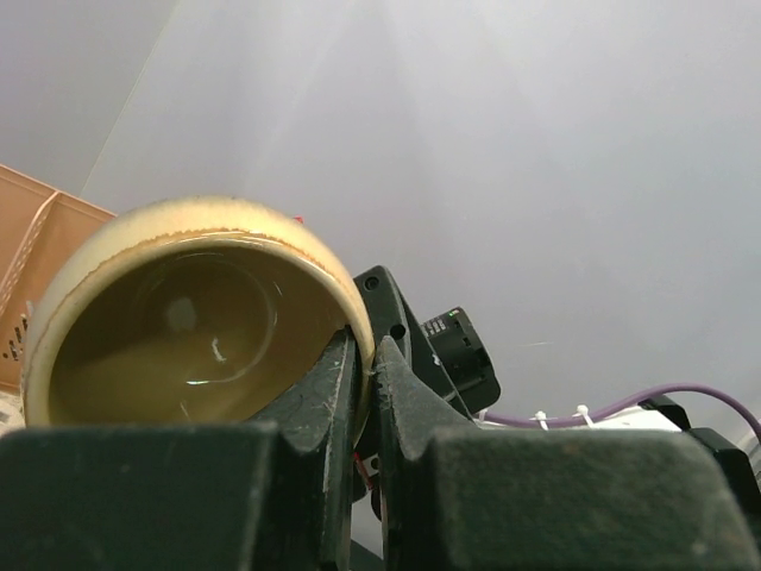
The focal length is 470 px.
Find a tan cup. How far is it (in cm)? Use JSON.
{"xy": [196, 306], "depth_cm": 16.0}
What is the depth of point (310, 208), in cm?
69.1
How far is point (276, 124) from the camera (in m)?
0.683
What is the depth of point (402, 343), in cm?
22.8
